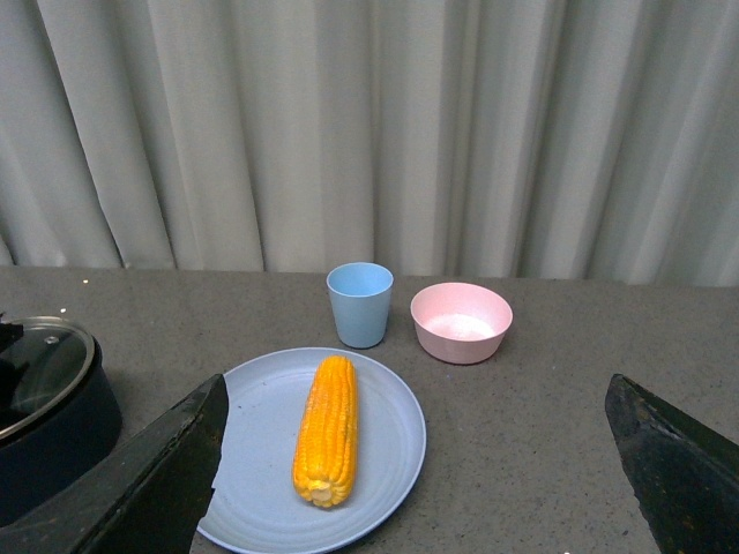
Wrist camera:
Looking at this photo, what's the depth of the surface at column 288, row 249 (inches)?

About 27.8 inches.

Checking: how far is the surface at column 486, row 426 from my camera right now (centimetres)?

About 45.1 centimetres.

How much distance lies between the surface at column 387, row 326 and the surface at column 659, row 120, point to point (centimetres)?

About 44.9 centimetres.

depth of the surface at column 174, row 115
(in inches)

About 23.0 inches.

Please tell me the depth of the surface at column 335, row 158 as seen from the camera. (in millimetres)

About 613 millimetres.

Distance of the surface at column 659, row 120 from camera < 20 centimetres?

No.

